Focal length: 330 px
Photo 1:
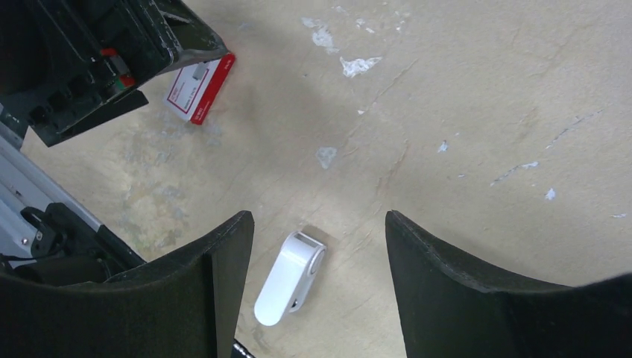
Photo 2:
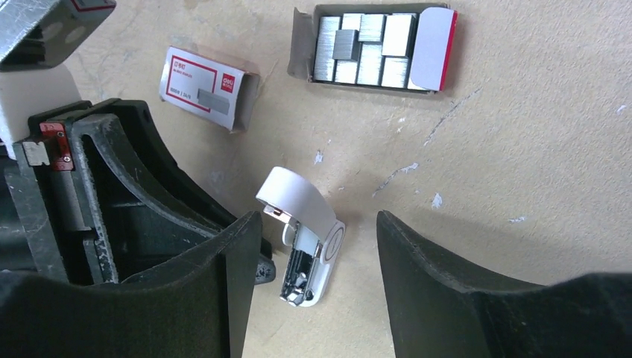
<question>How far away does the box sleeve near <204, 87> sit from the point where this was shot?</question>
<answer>Looks like 8.1 inches.</answer>
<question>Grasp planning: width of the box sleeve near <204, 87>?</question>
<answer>1.4 inches</answer>
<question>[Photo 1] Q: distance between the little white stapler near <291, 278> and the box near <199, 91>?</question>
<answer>~6.7 inches</answer>
